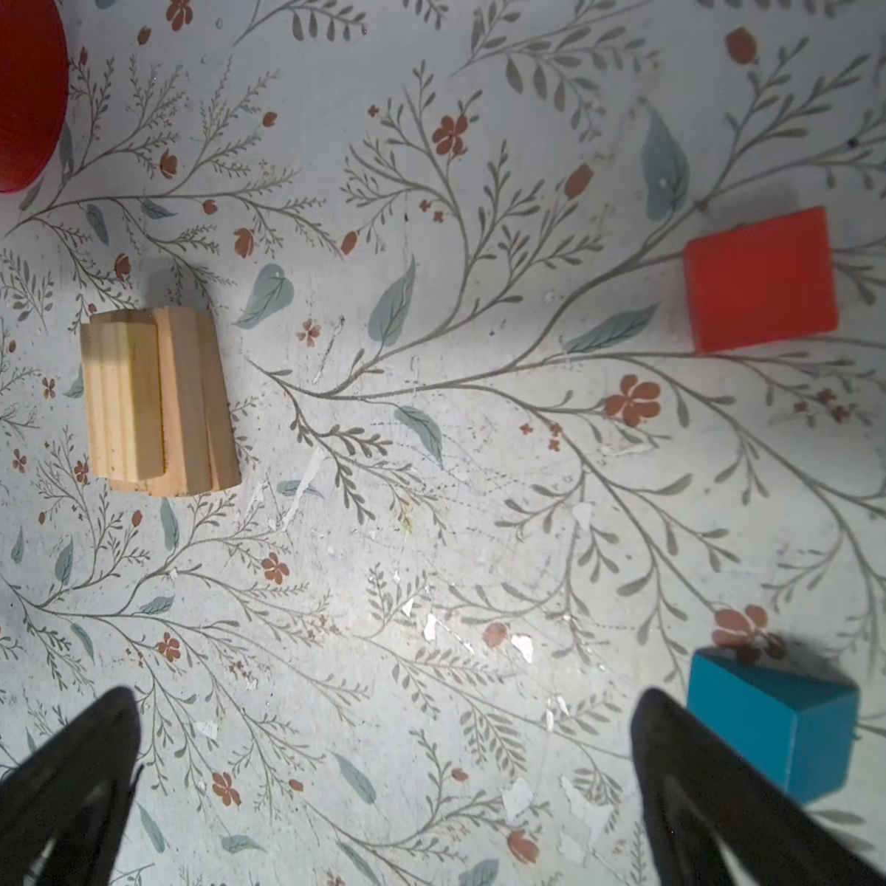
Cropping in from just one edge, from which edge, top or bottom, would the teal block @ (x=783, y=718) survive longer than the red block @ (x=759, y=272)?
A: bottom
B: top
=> B
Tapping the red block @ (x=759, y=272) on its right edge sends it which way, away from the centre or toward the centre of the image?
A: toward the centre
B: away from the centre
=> A
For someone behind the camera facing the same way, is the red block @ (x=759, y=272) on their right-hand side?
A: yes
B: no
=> A
